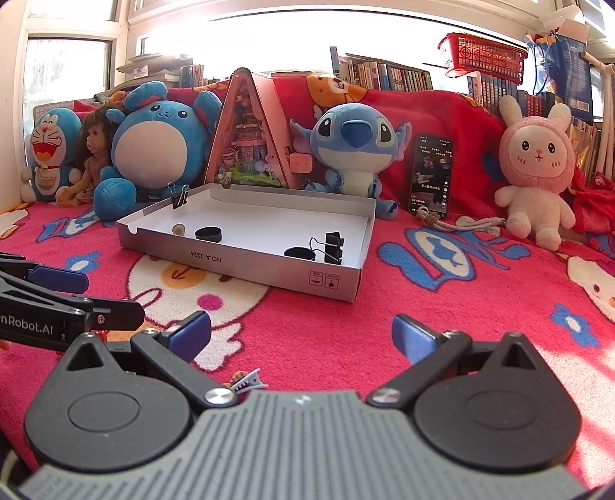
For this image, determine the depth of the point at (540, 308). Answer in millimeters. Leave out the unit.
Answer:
229
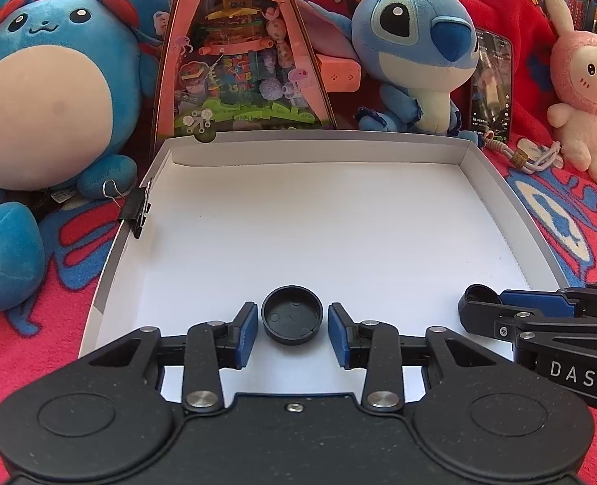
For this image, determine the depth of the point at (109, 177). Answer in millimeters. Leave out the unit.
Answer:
227
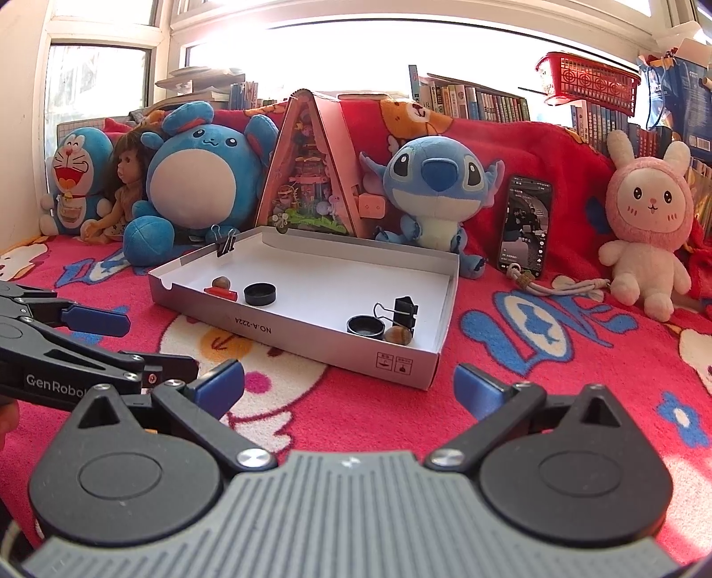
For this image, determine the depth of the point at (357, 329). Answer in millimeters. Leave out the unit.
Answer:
289
